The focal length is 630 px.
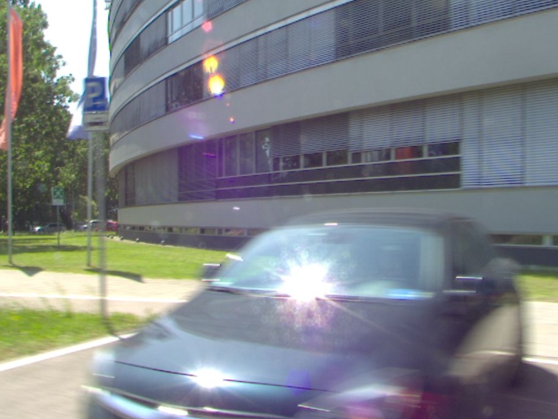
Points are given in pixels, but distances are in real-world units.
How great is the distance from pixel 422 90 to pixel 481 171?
2.77 m

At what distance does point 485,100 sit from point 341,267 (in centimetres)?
1506

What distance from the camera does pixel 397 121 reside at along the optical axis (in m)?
19.9

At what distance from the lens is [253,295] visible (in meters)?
3.71

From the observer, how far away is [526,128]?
55.6ft

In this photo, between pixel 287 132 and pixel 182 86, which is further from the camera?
pixel 182 86

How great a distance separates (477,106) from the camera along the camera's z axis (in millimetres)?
17979

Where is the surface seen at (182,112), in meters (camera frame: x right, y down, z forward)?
(-4.54, -4.36, 29.38)

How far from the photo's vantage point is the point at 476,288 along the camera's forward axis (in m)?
3.48

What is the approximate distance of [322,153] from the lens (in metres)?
22.2

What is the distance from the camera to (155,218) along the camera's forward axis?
114ft

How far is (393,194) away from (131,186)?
25.2 metres

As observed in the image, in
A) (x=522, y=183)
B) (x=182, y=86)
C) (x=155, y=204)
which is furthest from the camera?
(x=155, y=204)

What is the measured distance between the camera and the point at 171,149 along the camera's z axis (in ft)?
103

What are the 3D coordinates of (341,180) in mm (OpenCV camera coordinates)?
(2118, -932, 21683)

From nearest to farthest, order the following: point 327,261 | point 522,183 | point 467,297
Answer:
point 467,297 → point 327,261 → point 522,183

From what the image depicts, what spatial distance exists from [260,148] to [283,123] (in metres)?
2.90

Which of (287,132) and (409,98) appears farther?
(287,132)

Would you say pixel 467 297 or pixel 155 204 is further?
pixel 155 204

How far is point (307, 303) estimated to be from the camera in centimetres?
345

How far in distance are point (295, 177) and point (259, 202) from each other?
218 centimetres

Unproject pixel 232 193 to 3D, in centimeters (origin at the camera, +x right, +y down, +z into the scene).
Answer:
(-200, -68, 2707)

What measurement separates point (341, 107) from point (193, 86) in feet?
33.3
